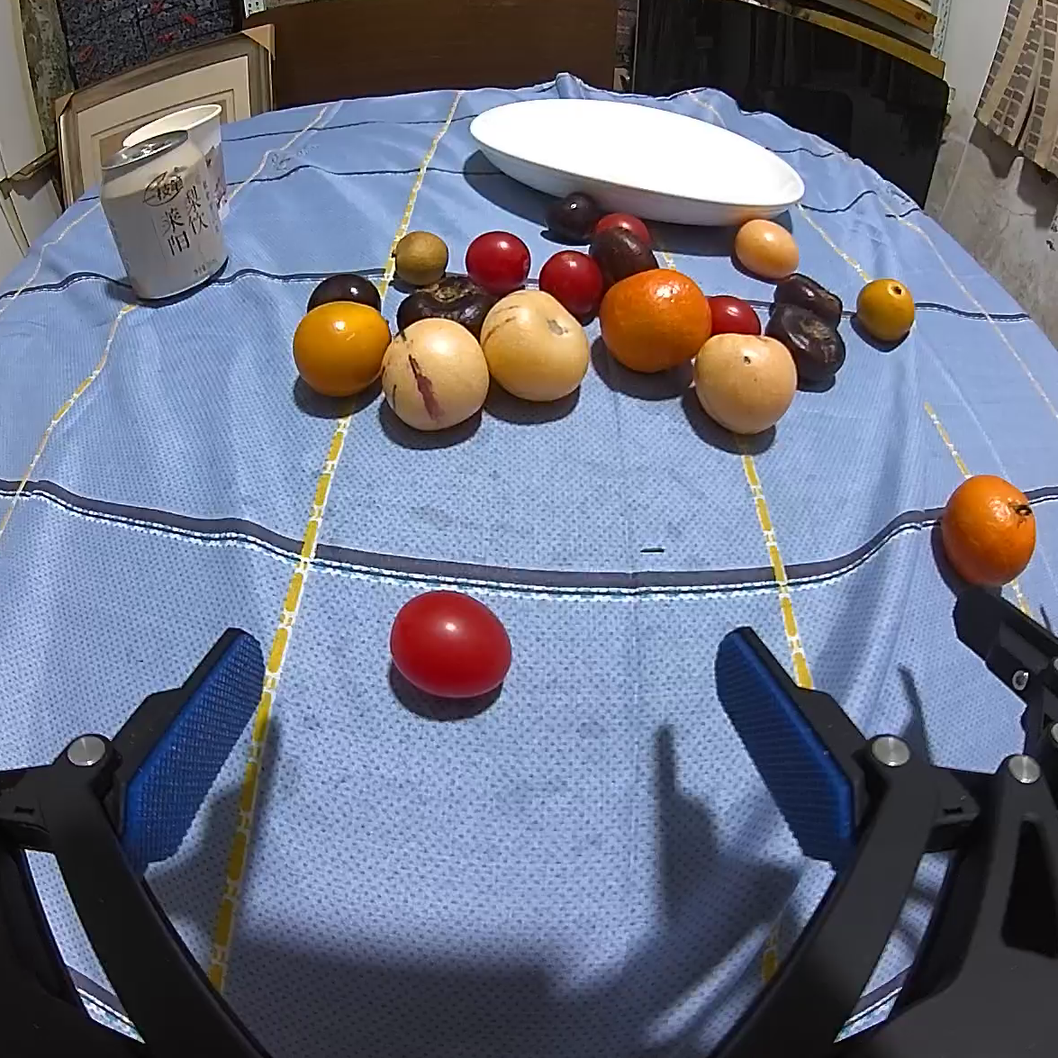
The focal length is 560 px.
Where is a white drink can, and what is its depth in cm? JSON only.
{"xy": [158, 194], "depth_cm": 22.3}
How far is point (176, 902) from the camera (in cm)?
9.9
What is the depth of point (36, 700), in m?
0.131
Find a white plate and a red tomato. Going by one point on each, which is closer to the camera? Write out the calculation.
White plate: pixel (648, 161), depth ≈ 39.5 cm
Red tomato: pixel (448, 641), depth ≈ 12.9 cm
Comparison: 12.9 < 39.5
Answer: red tomato
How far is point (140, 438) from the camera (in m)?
0.204
